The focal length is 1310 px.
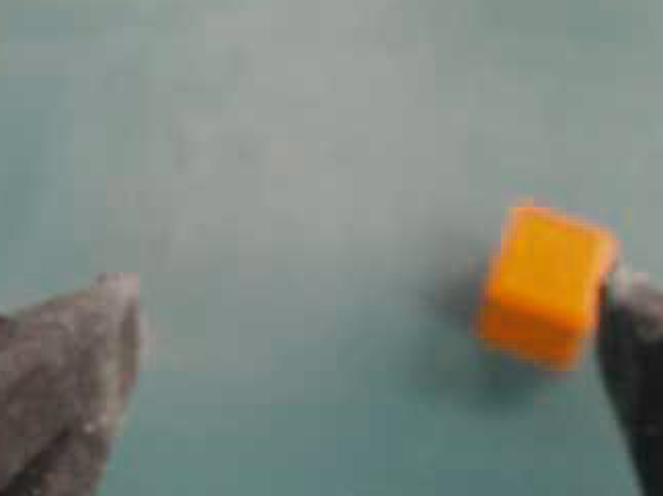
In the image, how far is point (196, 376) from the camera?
0.319m

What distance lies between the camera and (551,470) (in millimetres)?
310

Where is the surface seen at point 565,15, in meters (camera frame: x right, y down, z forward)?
(0.068, -0.068, 0.382)

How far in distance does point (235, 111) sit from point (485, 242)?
0.078 metres

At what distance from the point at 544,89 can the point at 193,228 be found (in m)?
0.108

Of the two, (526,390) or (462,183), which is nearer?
(526,390)

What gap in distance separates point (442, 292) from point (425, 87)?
0.215 feet

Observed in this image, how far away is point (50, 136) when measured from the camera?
0.353 metres

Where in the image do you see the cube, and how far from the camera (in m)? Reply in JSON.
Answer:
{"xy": [544, 283], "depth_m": 0.298}

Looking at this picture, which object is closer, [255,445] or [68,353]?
[68,353]

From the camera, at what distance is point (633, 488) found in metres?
0.309

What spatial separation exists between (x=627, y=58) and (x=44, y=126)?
165 millimetres

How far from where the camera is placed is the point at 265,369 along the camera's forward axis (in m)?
0.321

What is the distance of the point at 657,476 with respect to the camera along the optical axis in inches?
5.59

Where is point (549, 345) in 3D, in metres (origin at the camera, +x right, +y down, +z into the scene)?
(0.052, 0.023, 0.312)

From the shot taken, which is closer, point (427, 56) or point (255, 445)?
point (255, 445)

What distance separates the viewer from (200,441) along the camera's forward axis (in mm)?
311

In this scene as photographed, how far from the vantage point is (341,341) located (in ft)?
1.069
